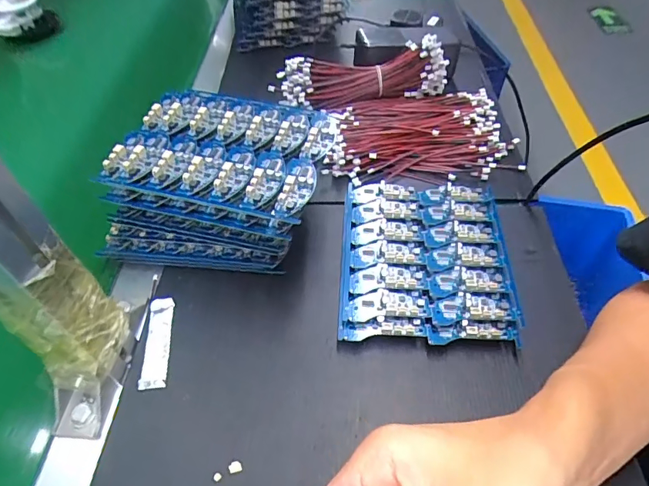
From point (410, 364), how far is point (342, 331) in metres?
0.060

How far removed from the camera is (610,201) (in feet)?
3.494

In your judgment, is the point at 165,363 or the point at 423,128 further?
the point at 423,128

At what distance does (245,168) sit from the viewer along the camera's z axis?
35.6 centimetres

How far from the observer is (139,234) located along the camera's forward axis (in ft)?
1.300

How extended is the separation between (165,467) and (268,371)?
95 mm

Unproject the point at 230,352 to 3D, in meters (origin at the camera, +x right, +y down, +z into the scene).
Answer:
(-0.075, 0.088, 0.359)

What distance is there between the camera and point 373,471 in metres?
0.187

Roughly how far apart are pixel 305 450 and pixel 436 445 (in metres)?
0.150

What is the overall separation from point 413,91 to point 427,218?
0.208 m

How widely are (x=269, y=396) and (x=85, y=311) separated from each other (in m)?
0.142

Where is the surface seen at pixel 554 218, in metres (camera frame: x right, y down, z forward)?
(0.548, -0.058, 1.066)

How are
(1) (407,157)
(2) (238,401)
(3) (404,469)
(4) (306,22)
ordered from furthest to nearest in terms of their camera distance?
(4) (306,22) → (1) (407,157) → (2) (238,401) → (3) (404,469)

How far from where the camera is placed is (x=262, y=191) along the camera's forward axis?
0.343m

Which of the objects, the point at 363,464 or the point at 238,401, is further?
the point at 238,401

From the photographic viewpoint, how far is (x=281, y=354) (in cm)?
35.9

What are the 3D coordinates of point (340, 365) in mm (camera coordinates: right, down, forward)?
(13, 98, 356)

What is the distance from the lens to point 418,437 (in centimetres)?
19.5

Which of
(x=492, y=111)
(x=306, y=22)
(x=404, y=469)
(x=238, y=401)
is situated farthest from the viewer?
(x=306, y=22)

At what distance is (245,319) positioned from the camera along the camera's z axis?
37.4cm

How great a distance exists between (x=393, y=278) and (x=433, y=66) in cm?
28.6

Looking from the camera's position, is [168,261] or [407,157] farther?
[407,157]

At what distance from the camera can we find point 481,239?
400 mm
